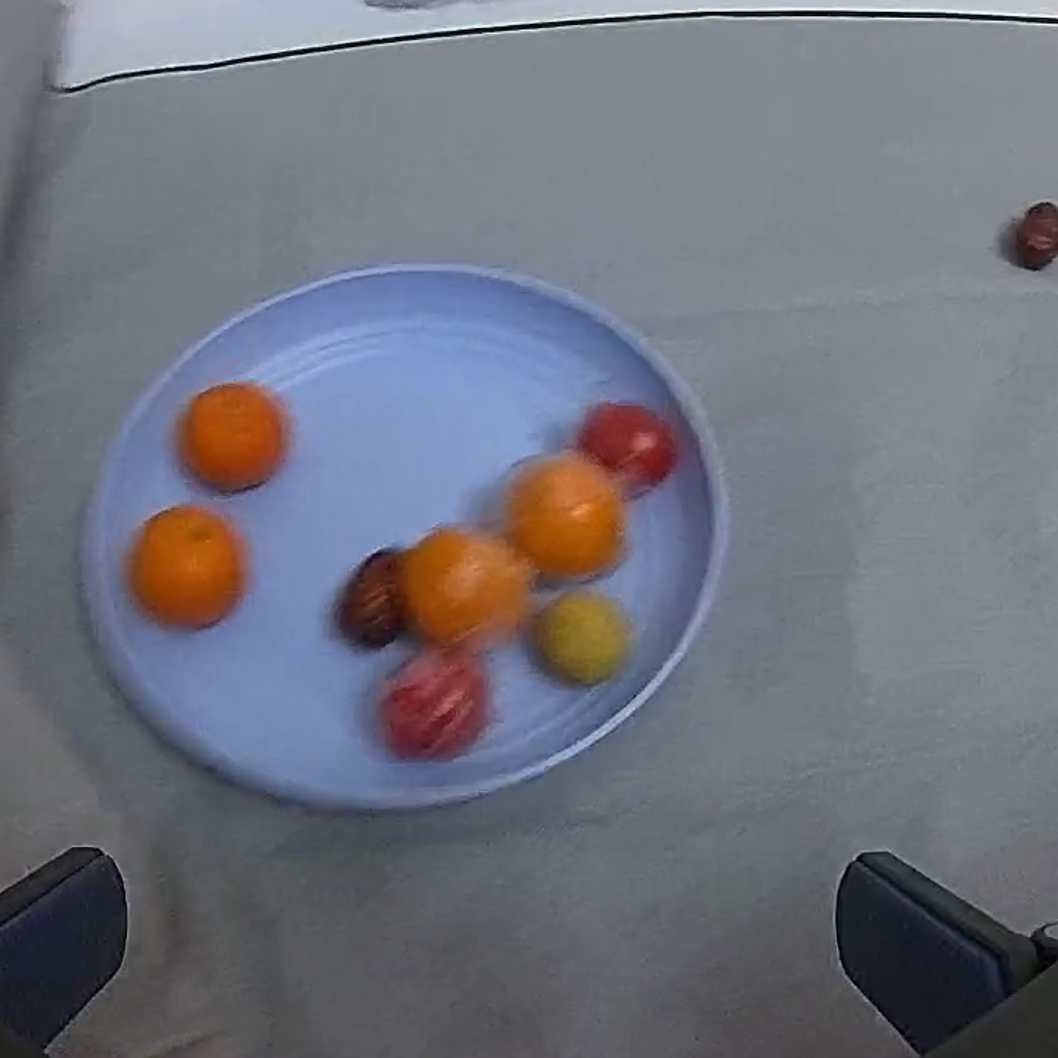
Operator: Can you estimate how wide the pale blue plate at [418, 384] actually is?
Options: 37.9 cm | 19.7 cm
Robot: 19.7 cm
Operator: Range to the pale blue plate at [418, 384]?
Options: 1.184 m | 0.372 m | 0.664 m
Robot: 0.372 m
